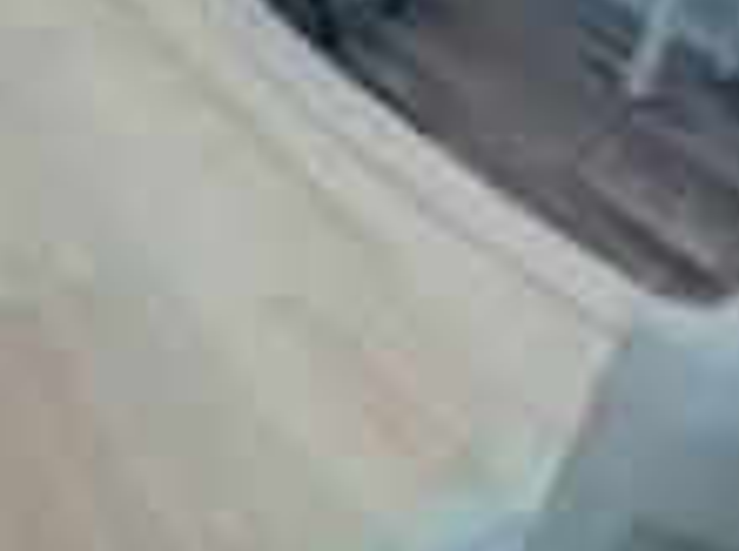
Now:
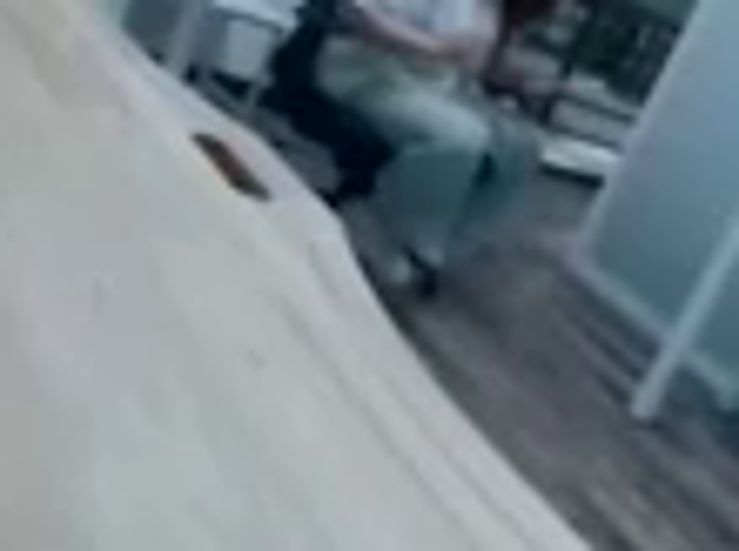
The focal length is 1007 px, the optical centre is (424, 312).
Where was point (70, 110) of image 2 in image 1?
out of view
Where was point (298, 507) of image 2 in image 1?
[89, 202]
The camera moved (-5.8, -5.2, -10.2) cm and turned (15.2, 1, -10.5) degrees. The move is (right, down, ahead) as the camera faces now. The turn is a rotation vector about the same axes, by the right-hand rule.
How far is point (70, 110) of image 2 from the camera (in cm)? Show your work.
Same point in image 1: out of view, so can't triangulate
Depth ~ 70.5 cm
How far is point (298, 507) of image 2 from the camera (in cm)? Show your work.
Same point in image 1: (89, 202)
Lens distortion: too large to triangulate
Depth ~ 40.5 cm
